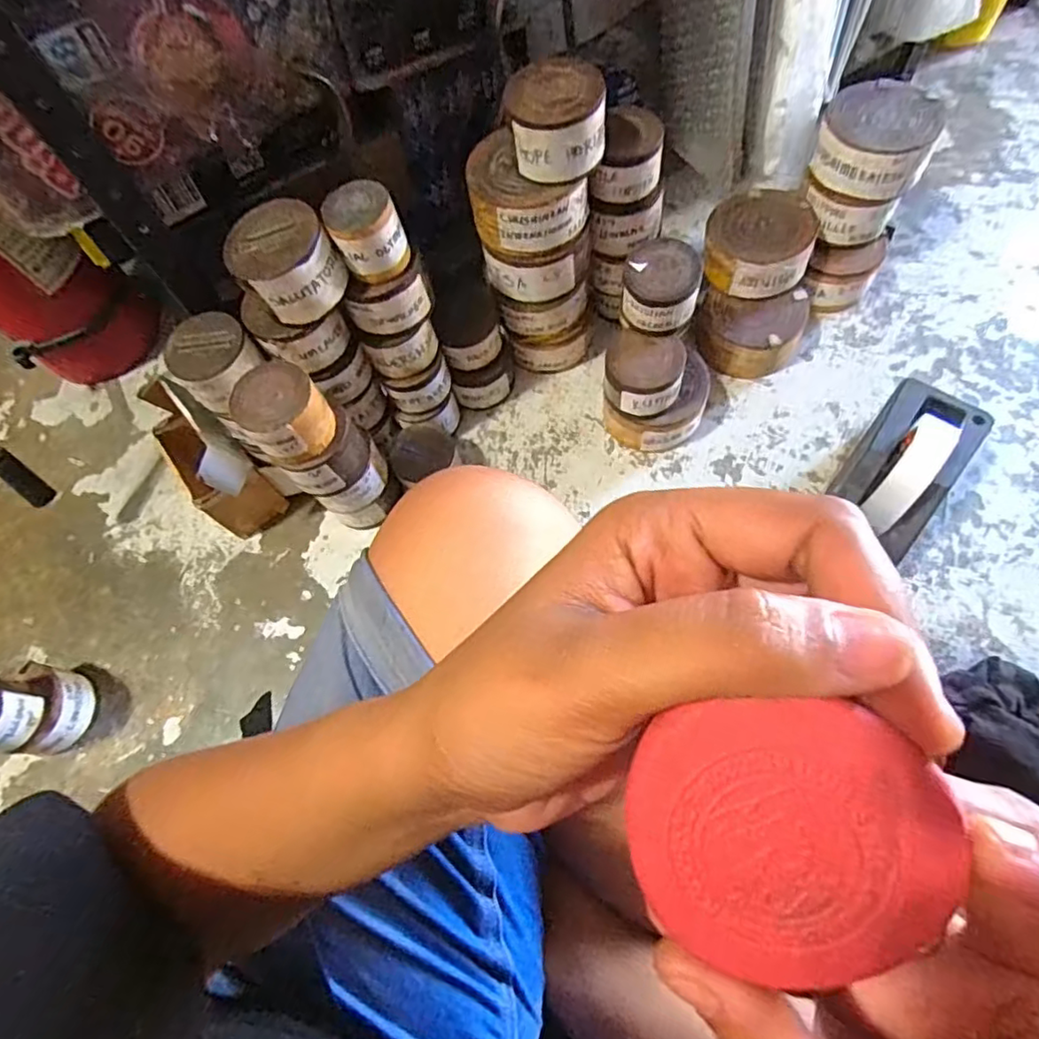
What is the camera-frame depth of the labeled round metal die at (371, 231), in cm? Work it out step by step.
Edges: (346, 183), (386, 281)
Real size across the view: about 8.0 cm
Size in pixels = sqrt((386 - 346)^2 + (281 - 183)^2) = 106 px
Focal length: about 610 px
Distance = focal length * real size / size in pixels = 610 * 8.0 / 106 = 46.0 cm
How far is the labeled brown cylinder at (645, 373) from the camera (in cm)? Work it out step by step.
Edges: (637, 331), (637, 418)
Real size across the view: about 7.9 cm
Size in pixels = 418 - 331 = 87 px
Distance = focal length * real size / size in pixels = 610 * 7.9 / 87 = 55.4 cm
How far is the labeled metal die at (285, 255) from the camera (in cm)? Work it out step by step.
Edges: (244, 214), (336, 306)
Real size across the view: about 9.8 cm
Size in pixels = sqrt((336 - 244)^2 + (306 - 214)^2) = 130 px
Distance = focal length * real size / size in pixels = 610 * 9.8 / 130 = 46.0 cm
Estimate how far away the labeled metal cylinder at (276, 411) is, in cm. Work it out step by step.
Edges: (247, 373), (322, 454)
Real size across the view: about 8.4 cm
Size in pixels = sqrt((322 - 247)^2 + (454 - 373)^2) = 110 px
Distance = focal length * real size / size in pixels = 610 * 8.4 / 110 = 46.6 cm
